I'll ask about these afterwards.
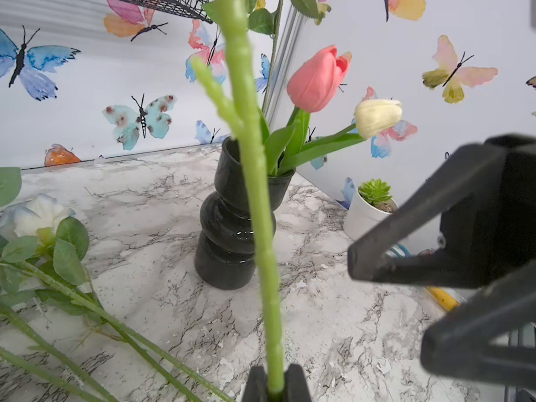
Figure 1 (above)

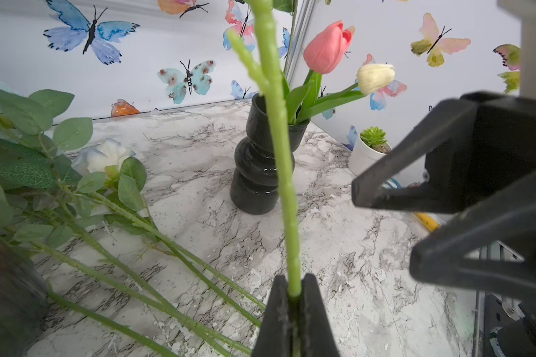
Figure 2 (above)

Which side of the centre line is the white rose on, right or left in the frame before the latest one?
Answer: Left
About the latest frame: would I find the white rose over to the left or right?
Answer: Left
